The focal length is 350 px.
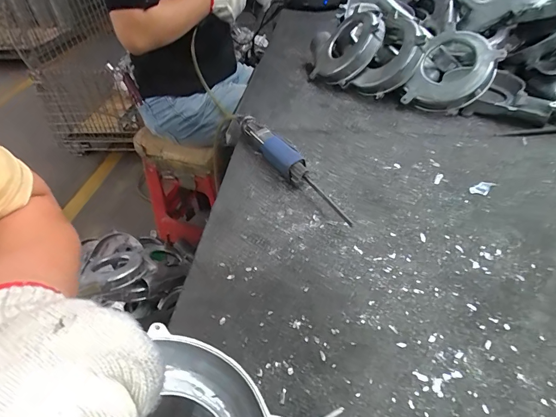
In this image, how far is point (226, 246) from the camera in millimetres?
402

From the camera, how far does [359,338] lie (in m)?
0.31

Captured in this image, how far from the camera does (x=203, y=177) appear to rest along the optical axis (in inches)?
40.70

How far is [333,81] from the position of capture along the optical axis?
70.0cm

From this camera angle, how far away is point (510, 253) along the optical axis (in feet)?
1.22

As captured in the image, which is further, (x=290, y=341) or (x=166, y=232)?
(x=166, y=232)

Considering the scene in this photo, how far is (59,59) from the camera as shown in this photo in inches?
62.89

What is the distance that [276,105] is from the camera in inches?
25.87

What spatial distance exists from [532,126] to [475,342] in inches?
16.26

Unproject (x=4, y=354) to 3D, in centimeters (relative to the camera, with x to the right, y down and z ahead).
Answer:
(-11.6, 6.2, 15.1)

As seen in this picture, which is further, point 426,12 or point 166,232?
point 166,232

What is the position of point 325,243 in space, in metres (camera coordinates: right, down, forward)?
(0.054, 0.040, 0.400)

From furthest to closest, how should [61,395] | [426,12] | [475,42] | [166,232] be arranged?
[166,232]
[426,12]
[475,42]
[61,395]

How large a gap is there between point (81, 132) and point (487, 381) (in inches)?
77.69

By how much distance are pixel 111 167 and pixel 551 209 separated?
1.88m

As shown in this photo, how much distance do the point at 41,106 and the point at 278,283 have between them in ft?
6.18

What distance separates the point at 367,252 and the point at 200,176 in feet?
2.43

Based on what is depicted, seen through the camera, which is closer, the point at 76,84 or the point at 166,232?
the point at 166,232

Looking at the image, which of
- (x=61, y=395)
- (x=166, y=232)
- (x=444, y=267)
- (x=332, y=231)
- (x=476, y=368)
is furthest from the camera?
(x=166, y=232)

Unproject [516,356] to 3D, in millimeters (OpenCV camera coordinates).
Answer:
(199, 123, 295)

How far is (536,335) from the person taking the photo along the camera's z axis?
1.009ft

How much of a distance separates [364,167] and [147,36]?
553 mm

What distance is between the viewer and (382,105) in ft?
2.12
